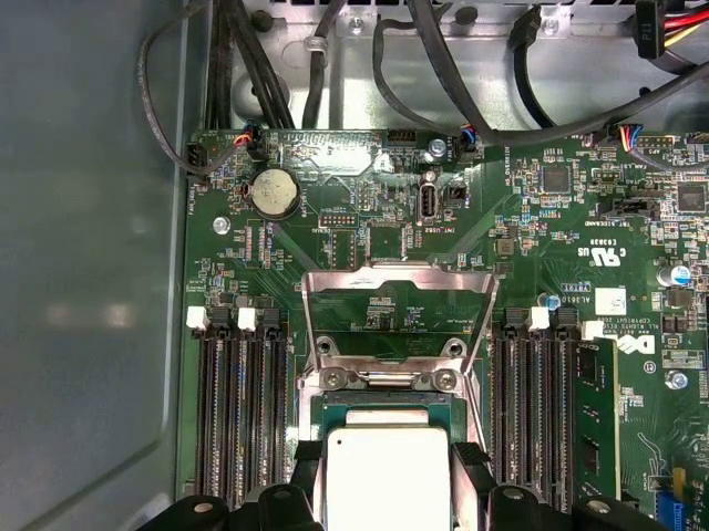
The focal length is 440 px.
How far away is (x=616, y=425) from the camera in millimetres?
151

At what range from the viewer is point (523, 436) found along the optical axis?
181mm

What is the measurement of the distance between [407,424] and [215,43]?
19.5 cm

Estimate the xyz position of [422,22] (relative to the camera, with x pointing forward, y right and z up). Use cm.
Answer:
(13.0, 2.1, 7.5)

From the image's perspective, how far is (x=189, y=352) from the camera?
0.619 ft

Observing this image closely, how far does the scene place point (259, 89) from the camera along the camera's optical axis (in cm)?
20.8

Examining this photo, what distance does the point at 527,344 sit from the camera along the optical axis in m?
0.182

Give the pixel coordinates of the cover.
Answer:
[399, 278]

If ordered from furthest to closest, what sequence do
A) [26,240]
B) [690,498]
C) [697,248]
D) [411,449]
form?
[697,248], [690,498], [411,449], [26,240]

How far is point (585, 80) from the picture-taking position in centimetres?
20.7

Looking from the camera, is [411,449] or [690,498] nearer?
[411,449]

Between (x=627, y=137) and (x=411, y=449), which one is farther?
(x=627, y=137)

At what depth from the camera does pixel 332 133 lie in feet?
0.640

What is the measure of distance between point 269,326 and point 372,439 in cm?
5.8

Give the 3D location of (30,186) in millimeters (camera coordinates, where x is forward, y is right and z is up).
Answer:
(108, -81, 21)

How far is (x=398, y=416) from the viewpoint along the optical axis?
15.2 cm

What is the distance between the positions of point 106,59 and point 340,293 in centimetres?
11.8

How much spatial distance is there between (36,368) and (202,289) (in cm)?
8.4
